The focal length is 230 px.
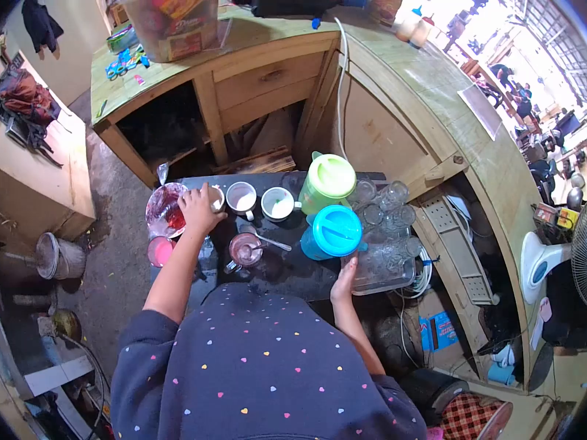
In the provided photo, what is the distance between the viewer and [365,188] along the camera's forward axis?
1.900 ft

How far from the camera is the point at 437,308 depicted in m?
1.093

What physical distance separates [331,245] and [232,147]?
666mm

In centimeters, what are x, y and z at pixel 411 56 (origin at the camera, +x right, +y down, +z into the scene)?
(41.5, -57.3, 55.5)

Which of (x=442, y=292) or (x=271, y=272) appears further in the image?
(x=442, y=292)

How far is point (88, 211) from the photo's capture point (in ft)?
3.531

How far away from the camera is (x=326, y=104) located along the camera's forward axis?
0.845 metres

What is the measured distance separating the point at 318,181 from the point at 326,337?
13.21 inches

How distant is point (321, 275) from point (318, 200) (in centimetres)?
23.1

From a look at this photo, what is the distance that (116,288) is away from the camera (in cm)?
107.3

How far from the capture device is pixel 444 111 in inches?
19.26

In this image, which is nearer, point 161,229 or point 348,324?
point 348,324

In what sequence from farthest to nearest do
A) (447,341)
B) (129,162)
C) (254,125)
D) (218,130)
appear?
(447,341)
(254,125)
(218,130)
(129,162)

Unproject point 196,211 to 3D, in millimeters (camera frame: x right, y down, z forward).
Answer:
(-223, -20, 489)

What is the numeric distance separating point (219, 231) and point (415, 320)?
47.75 inches

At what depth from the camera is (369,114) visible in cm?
71.1

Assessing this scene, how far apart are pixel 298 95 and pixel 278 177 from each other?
403mm

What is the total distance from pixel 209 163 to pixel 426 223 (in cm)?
90.9

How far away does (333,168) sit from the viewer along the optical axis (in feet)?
1.636

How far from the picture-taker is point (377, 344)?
135.5 centimetres

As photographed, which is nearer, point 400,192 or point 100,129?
point 100,129

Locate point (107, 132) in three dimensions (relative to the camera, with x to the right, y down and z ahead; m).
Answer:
(-0.467, -0.222, 0.390)

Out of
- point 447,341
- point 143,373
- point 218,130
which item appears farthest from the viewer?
point 447,341
